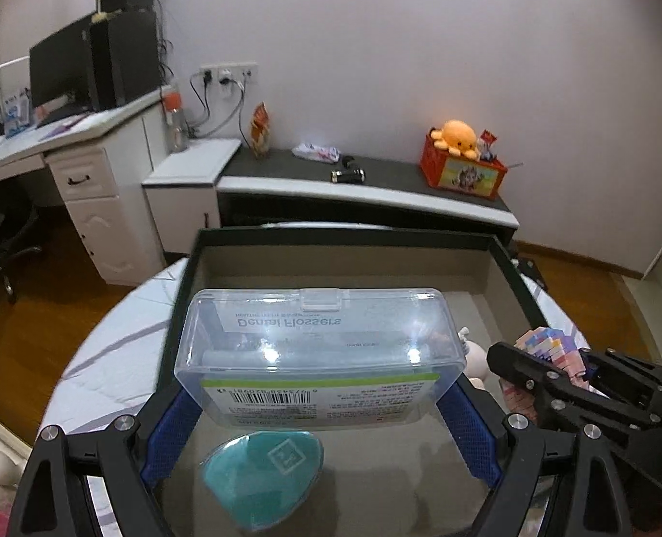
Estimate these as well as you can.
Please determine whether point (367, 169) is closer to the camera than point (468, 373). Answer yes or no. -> no
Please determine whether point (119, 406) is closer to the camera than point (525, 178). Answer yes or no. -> yes
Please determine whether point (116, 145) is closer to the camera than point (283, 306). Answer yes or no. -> no
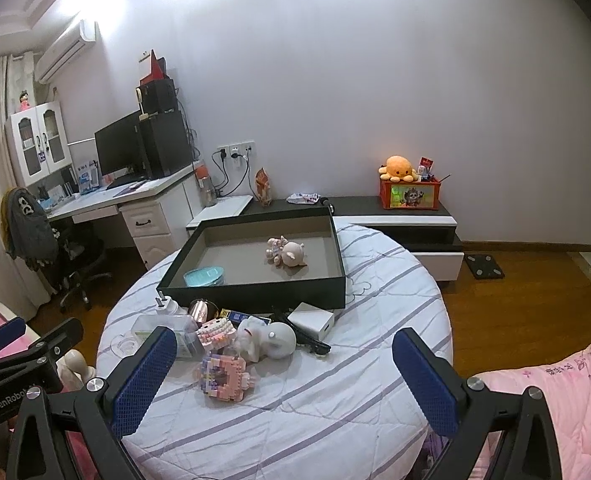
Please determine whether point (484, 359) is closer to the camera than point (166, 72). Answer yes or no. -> yes
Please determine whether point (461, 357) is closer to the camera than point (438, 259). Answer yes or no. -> yes
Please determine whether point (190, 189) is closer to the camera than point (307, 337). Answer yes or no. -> no
